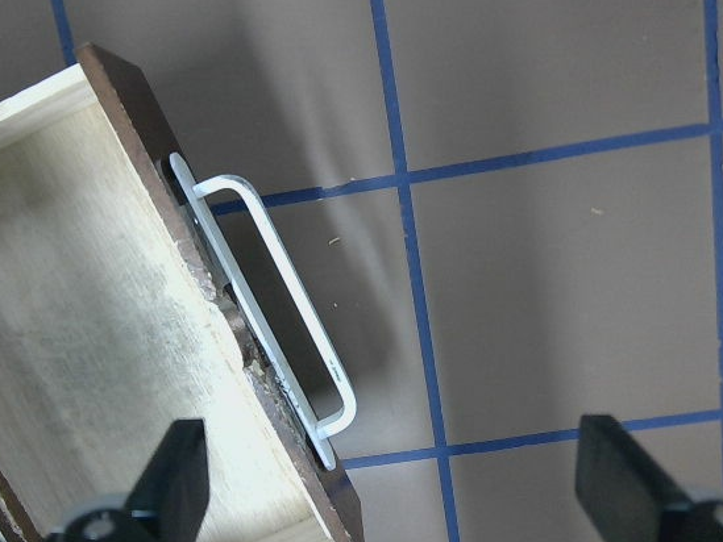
depth at the spot at (483, 84): 0.468m
the spot at (699, 459) distance from lens: 0.526m
sensor-to-spot at (310, 465) distance: 0.342m
viewer distance to the spot at (502, 263): 0.496m
the spot at (555, 440) range from camera: 0.526m
depth of the spot at (432, 15): 0.459m
